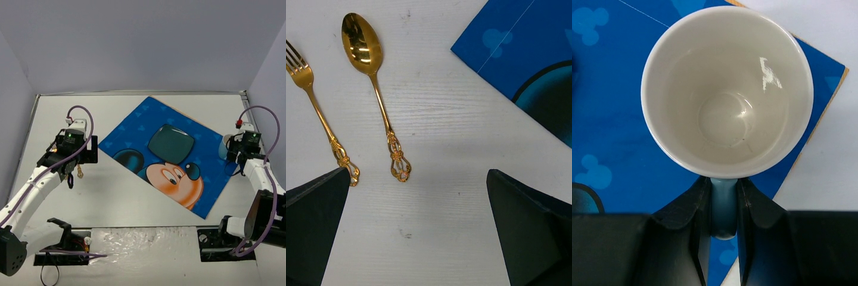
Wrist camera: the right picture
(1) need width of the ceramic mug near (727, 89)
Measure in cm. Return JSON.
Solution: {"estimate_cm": 7.7}
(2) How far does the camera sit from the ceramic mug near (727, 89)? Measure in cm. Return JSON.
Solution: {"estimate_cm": 15.7}
